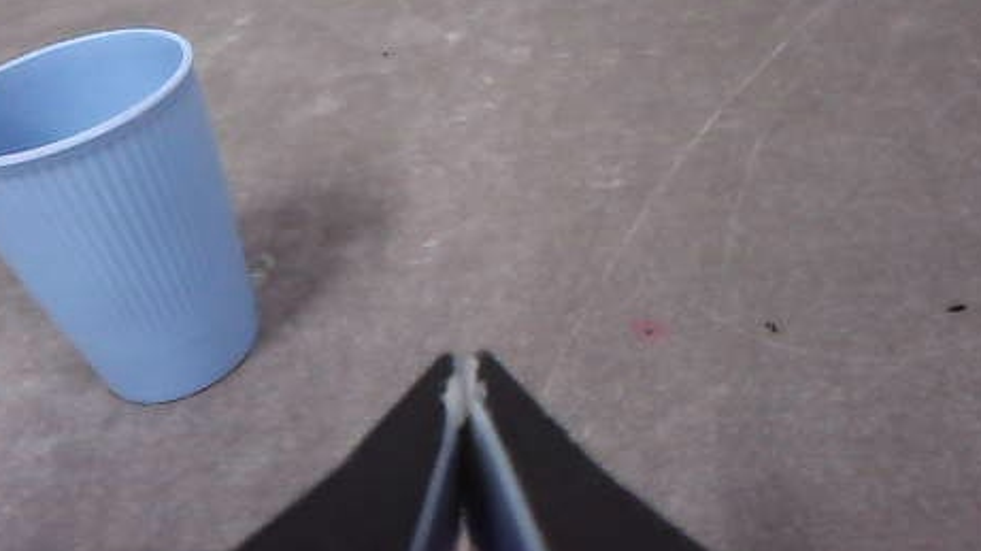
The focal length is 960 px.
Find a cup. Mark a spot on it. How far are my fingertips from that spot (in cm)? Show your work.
Where the fingertips would meet: at (465, 377), depth ≈ 13.4 cm
Cup: at (77, 152), depth ≈ 26.1 cm
Ahead = object depth - fingertip depth = 26.1 - 13.4 = 12.7 cm
Right of the fingertips ≈ -10.5 cm
Down from the fingertips ≈ -3.7 cm
Straight-line distance = sqrt(ahead^2 + right^2 + down^2) = sqrt(12.7^2 + (-10.5)^2 + (-3.7)^2) = 16.9 cm
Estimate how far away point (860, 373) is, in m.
0.271
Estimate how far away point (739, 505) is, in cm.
24.6
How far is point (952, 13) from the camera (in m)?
0.422
